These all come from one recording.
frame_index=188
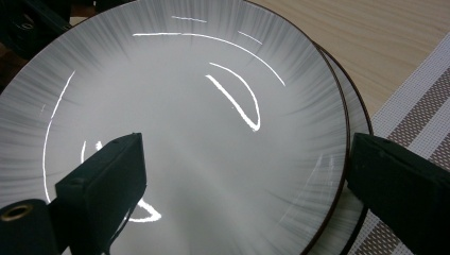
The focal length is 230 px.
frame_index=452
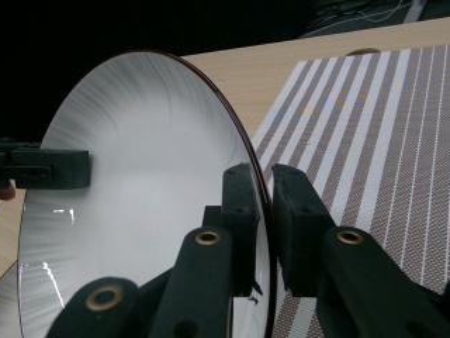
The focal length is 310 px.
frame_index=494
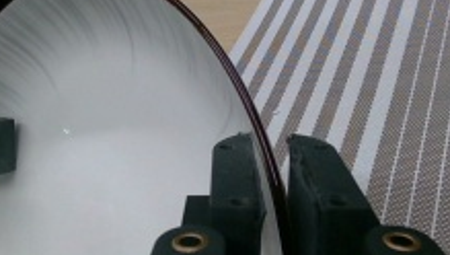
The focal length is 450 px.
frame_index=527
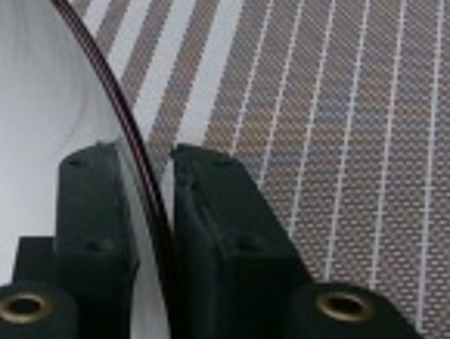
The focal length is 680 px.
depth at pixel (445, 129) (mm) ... 230
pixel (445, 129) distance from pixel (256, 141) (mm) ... 60
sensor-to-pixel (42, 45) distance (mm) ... 125
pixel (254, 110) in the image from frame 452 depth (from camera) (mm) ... 412
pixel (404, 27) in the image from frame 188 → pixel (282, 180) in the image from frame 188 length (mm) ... 168
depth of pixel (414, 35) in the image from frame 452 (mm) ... 393
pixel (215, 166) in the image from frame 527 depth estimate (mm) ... 99
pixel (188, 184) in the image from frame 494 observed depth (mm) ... 143
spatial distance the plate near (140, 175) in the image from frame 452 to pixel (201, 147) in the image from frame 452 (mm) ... 52
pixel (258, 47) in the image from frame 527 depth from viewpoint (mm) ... 273
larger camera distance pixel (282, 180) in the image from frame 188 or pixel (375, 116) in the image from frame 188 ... pixel (375, 116) in the image from frame 188
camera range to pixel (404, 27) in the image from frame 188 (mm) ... 185
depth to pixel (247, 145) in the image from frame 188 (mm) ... 149
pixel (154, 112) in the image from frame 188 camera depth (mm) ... 176
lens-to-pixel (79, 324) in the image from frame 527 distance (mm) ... 72
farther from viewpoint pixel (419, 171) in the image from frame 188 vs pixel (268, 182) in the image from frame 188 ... pixel (268, 182) in the image from frame 188
